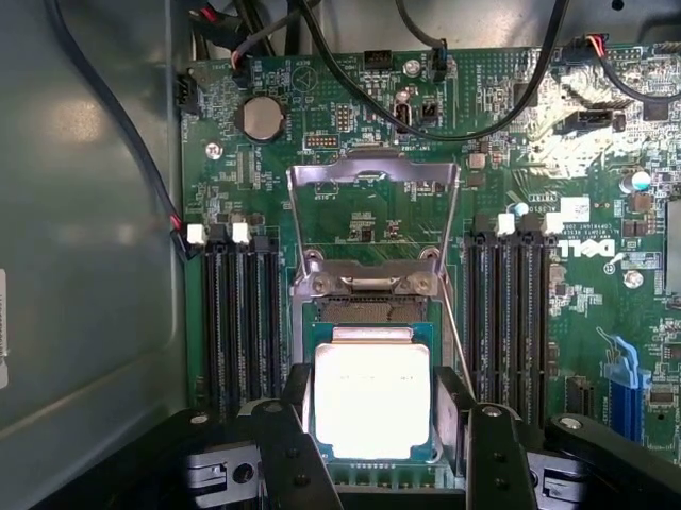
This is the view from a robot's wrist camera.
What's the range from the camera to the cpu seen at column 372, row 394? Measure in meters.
0.14 m

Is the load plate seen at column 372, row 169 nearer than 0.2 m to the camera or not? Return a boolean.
true

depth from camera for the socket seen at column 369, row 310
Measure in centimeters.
19 cm

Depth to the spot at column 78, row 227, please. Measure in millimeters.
132 mm

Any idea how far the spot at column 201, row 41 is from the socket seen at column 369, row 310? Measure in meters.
0.16 m

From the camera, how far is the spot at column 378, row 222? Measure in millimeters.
198 mm

